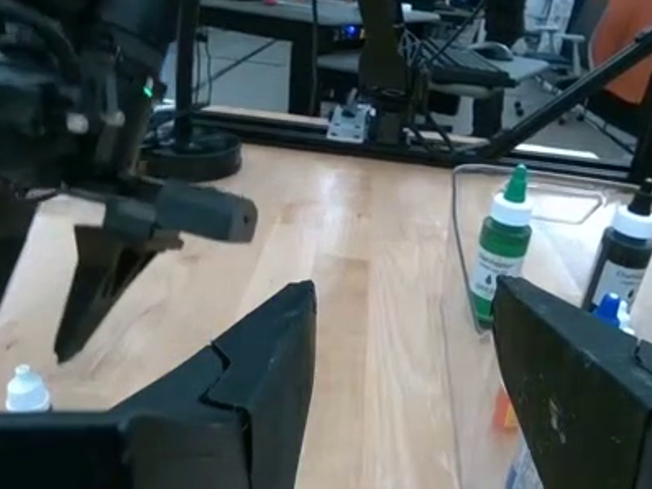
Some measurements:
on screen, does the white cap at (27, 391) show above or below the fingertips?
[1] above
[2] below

2

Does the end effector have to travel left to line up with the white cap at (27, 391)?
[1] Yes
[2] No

1

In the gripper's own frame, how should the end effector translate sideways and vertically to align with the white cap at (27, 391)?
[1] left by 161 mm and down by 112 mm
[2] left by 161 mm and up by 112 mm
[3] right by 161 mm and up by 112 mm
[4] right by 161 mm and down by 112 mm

1

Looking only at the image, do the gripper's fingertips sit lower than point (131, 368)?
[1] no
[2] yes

1

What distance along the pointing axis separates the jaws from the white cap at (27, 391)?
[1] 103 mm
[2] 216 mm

1

